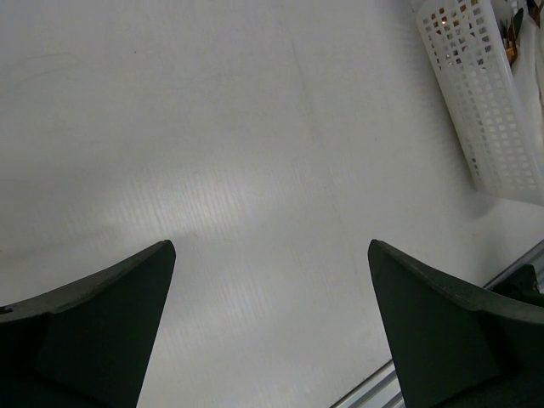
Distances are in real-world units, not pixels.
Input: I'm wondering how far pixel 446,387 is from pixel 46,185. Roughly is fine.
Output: 28 cm
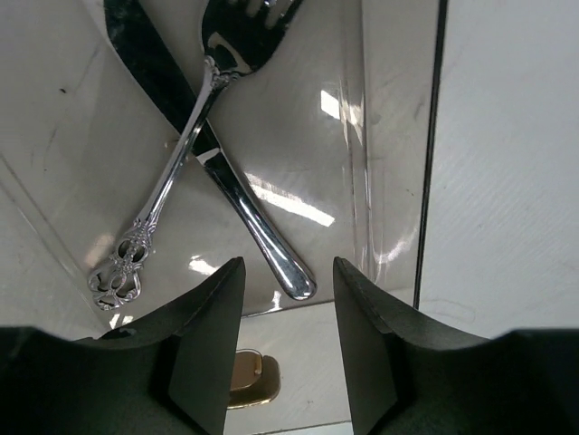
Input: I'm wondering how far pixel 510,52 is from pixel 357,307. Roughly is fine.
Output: 12 cm
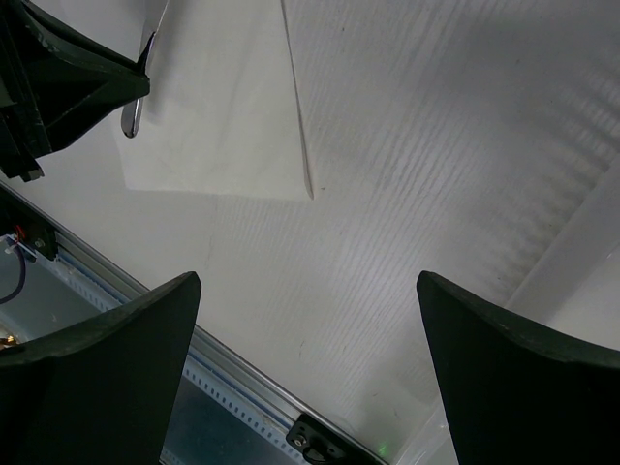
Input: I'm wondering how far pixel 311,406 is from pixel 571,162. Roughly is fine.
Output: 35 cm
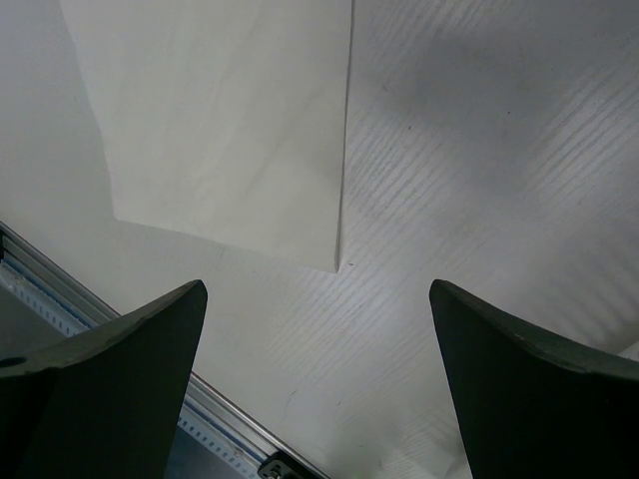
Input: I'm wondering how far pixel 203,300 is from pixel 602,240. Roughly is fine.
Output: 19 cm
